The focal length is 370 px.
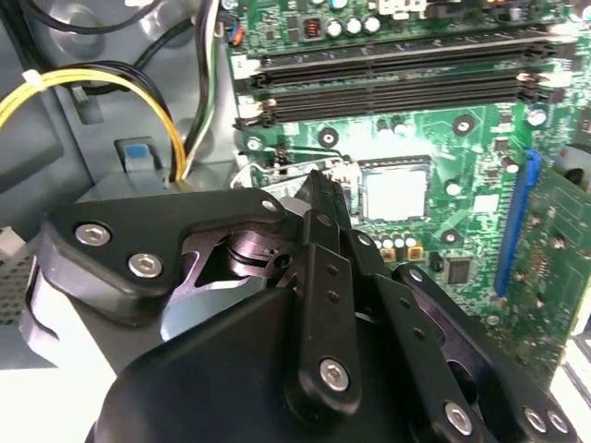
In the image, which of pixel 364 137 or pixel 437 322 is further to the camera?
pixel 364 137

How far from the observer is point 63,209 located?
2.86 inches

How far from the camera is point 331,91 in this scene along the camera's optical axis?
193mm

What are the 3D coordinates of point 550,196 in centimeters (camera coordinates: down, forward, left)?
(-1.2, 18.8, -13.4)

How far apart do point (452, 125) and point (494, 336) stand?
0.572ft

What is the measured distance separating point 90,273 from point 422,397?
6.4cm

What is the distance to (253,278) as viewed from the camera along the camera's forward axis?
0.116m

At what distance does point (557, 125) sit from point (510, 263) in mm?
89

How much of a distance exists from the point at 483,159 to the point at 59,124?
0.255m

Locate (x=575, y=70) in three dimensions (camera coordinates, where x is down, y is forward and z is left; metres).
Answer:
(-0.076, 0.185, -0.144)

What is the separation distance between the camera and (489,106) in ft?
0.646

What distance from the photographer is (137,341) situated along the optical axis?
68mm

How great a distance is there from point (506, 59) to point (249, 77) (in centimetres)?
12.8

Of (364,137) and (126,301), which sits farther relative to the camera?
(364,137)

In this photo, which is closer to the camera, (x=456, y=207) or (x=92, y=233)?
(x=92, y=233)

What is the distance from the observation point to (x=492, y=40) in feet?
0.512

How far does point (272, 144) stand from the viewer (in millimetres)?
214

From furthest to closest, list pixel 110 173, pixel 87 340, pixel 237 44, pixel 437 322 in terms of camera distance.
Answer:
pixel 110 173, pixel 237 44, pixel 437 322, pixel 87 340

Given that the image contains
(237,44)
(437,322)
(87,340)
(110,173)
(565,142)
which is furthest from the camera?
(110,173)

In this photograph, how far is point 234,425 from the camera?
0.054 metres

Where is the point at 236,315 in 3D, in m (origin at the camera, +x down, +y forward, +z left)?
(0.019, 0.074, 0.012)

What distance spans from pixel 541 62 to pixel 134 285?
0.693ft

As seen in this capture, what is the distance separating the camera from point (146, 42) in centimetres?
19.9
